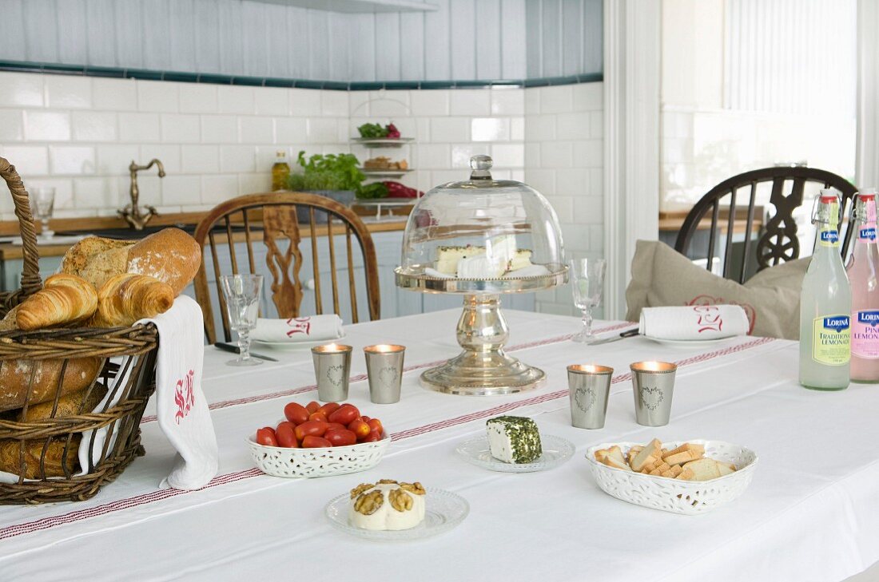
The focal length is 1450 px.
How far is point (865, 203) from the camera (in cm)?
233.6
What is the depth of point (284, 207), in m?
3.543
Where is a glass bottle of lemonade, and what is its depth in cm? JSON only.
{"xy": [825, 306], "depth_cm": 228.0}
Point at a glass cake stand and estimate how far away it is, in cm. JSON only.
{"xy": [482, 270], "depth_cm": 241.2}
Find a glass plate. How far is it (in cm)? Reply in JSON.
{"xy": [431, 524], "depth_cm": 171.1}
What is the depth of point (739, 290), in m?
3.062
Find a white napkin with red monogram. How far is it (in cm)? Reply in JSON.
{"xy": [184, 395], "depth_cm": 188.4}
